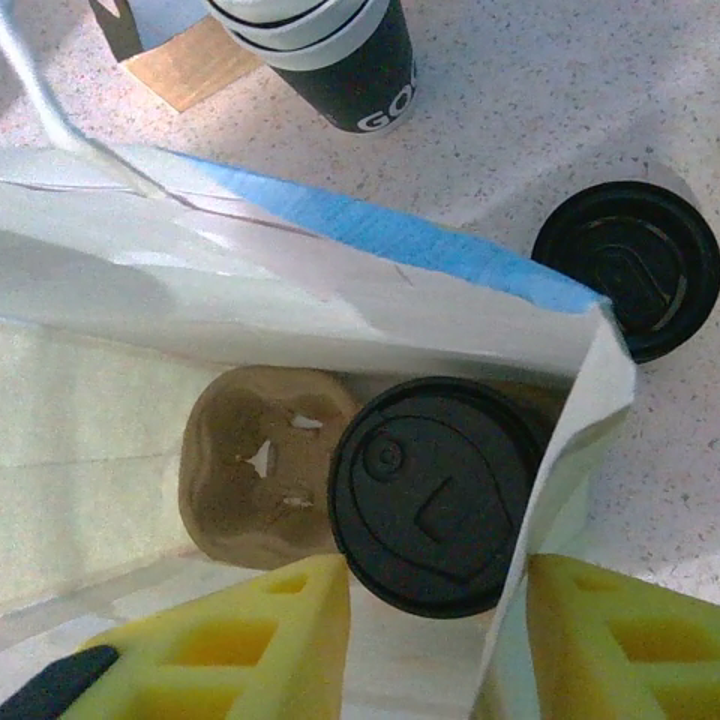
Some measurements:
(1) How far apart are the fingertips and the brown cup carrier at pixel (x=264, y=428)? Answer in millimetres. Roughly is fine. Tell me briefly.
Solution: Around 257mm, I'd say.
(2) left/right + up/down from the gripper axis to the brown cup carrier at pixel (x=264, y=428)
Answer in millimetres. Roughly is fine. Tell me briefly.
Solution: Go 95mm left and 106mm down.
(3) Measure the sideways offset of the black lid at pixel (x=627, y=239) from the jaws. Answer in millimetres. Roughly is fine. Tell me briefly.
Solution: It comes to 100mm right.
